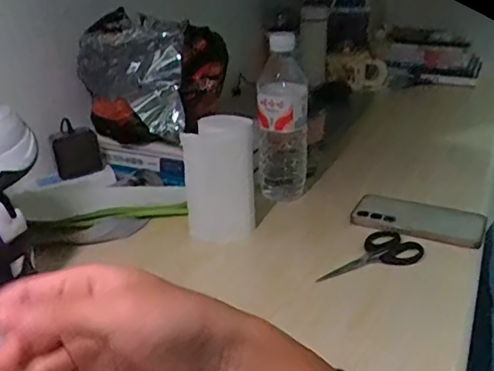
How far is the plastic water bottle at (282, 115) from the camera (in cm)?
70.6
